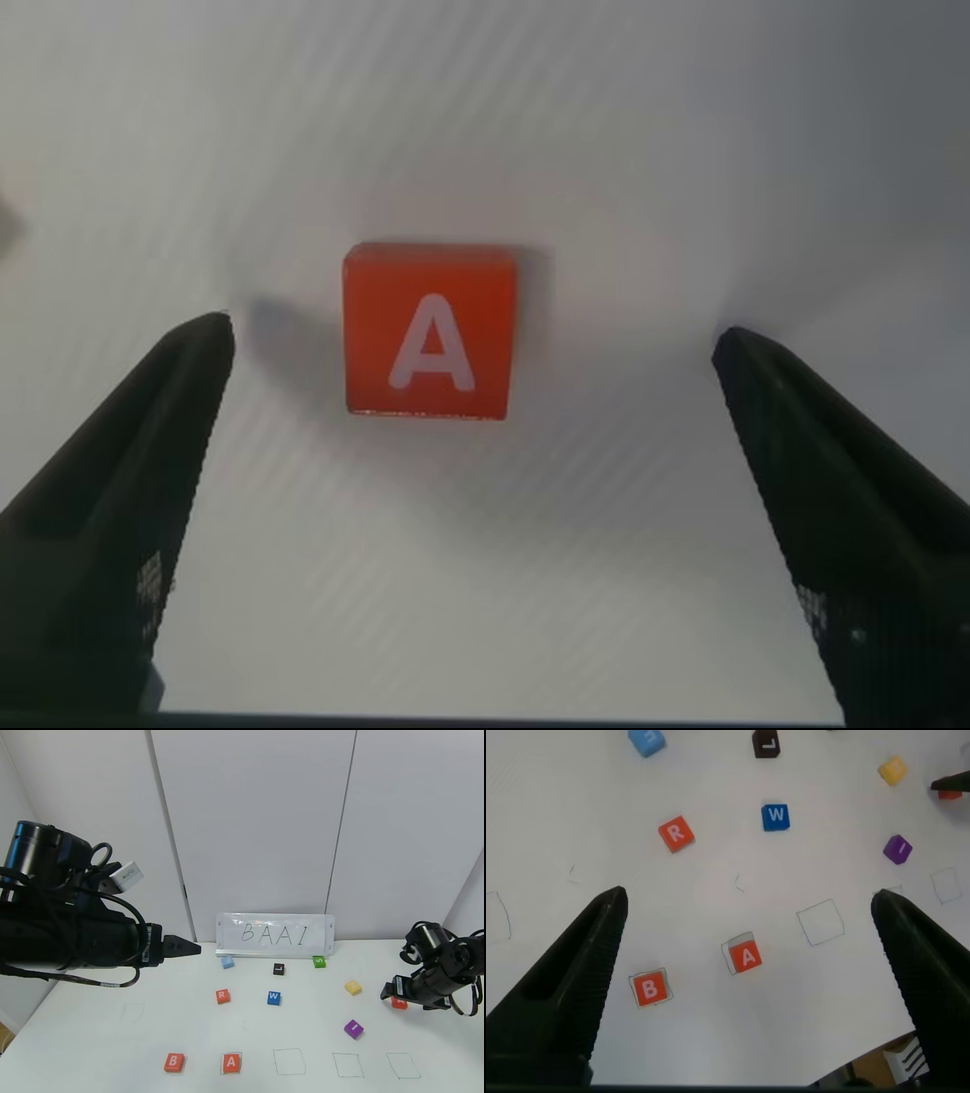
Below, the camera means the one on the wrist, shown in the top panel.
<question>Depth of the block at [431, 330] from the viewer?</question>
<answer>Approximately 115 mm.</answer>
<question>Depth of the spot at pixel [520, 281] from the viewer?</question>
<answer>Approximately 129 mm.</answer>
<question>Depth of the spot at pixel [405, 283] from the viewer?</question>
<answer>Approximately 112 mm.</answer>
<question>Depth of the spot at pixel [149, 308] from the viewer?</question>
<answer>Approximately 128 mm.</answer>
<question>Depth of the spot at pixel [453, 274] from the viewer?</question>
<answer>Approximately 112 mm.</answer>
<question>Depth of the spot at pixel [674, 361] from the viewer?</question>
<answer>Approximately 136 mm.</answer>
